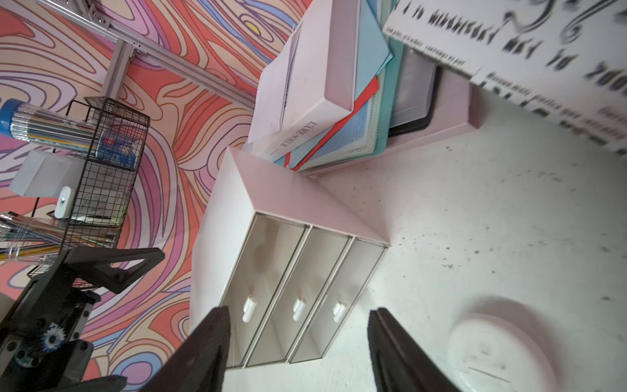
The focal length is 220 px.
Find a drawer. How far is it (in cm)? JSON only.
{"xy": [364, 252], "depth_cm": 21.0}
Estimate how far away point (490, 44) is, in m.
0.125
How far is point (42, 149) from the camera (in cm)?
41.9
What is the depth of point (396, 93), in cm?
21.4
